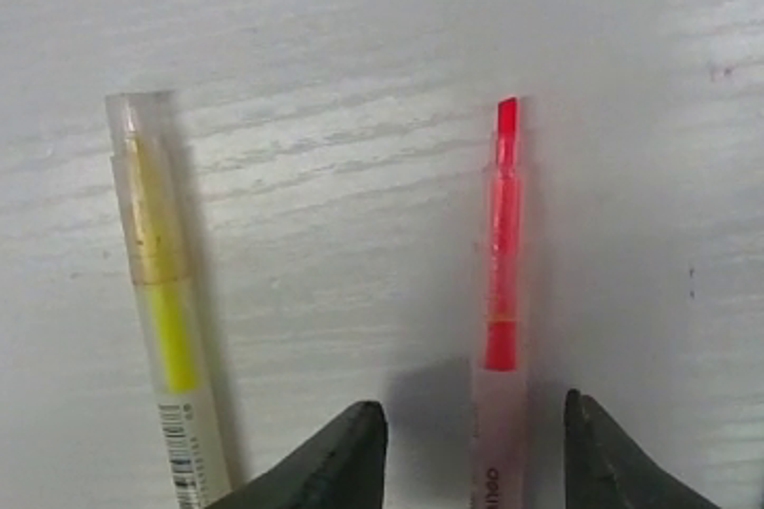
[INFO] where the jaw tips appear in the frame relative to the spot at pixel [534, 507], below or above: Above.
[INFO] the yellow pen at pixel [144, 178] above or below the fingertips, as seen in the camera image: Above.
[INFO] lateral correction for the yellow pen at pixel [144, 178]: Left.
